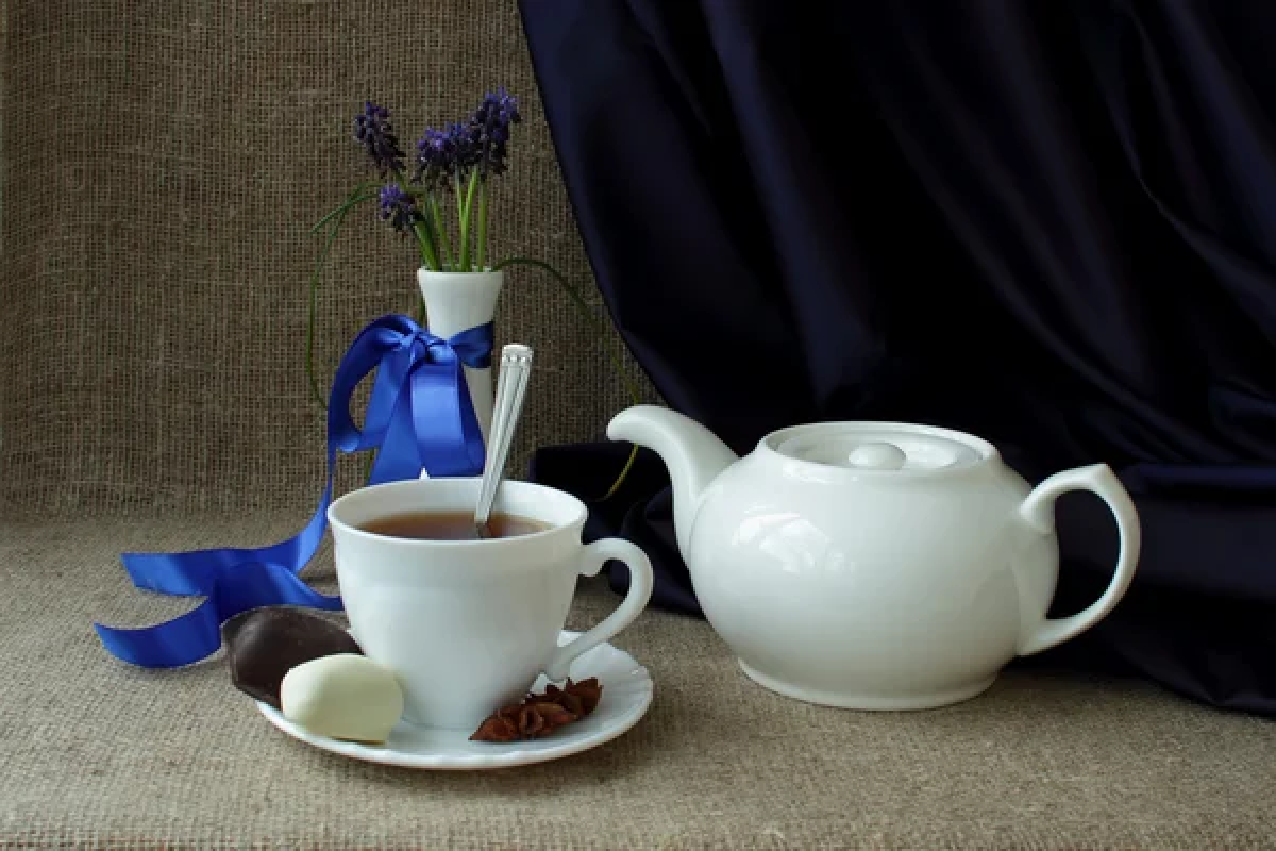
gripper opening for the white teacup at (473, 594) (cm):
10.9
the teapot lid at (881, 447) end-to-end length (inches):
3.6
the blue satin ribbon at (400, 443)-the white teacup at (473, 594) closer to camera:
white teacup
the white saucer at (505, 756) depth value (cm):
89.9
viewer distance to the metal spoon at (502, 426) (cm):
99.9
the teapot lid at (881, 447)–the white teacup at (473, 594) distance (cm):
17.2
